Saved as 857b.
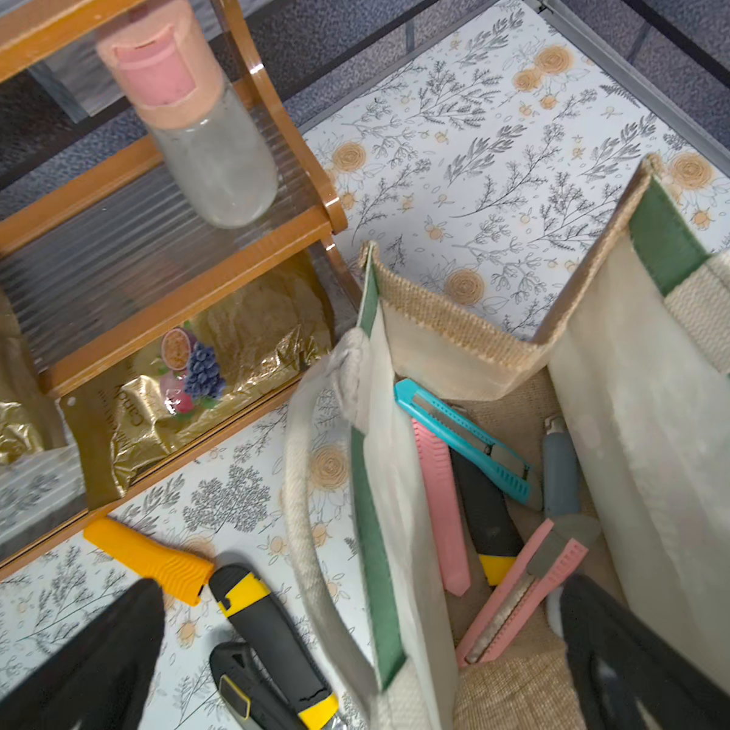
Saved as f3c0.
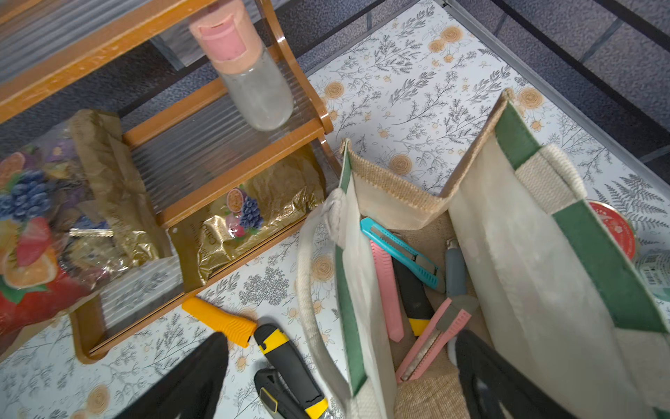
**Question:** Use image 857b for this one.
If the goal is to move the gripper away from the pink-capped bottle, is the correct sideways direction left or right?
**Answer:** Right.

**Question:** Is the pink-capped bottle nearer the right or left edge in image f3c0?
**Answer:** Left.

